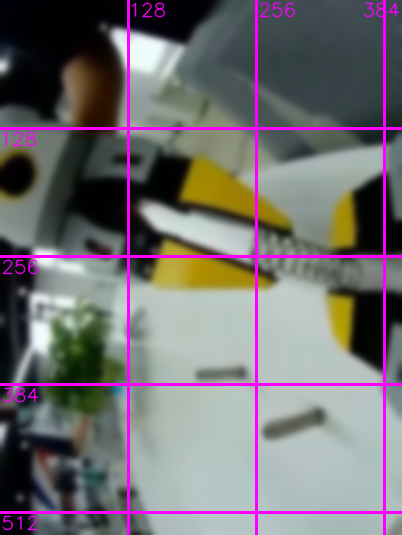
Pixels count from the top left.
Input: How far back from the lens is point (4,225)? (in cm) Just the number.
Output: 10.2
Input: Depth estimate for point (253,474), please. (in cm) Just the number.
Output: 20.7
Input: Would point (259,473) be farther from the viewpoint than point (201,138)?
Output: No.
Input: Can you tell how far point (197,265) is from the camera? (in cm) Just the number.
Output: 9.6
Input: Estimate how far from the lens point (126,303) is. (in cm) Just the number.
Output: 120.7
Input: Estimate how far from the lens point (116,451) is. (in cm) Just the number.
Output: 102.1
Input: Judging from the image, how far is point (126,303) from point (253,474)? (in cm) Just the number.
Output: 109.3
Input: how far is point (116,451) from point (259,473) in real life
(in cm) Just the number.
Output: 124.5
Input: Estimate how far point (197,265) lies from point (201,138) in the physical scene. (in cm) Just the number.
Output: 350.5
